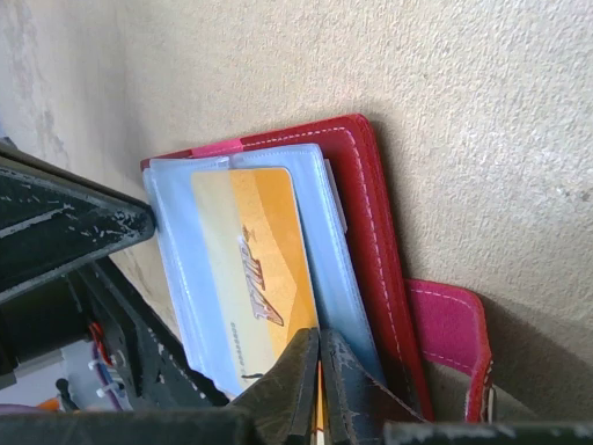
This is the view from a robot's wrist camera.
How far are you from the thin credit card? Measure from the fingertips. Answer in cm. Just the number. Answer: 5.0
